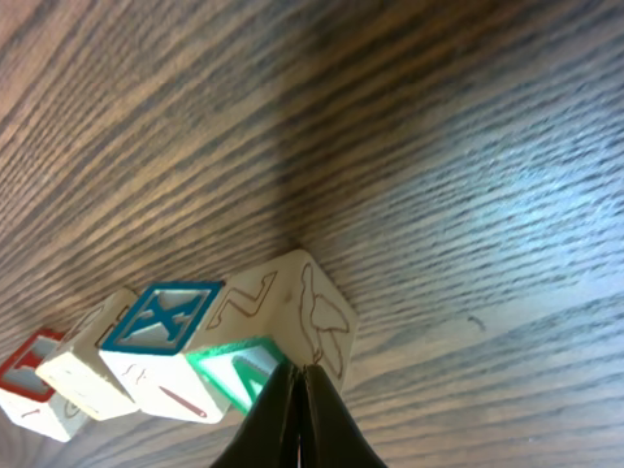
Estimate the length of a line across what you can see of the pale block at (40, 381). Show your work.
Actual size ≈ 4.2 cm
Endpoints: (14, 354), (82, 425)
Size in pixels = √((82 - 14)² + (425 - 354)²) = 98 px
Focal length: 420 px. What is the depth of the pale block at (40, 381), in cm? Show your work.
Depth = focal length × actual size / size in pixels = 420 × 4.2 / 98 = 18.0 cm
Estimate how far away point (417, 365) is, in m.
0.128
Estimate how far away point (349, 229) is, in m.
0.106
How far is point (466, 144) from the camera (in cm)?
8.5
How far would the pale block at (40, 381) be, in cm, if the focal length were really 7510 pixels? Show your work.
Depth = focal length × actual size / size in pixels = 7510 × 4.2 / 98 = 321.9 cm
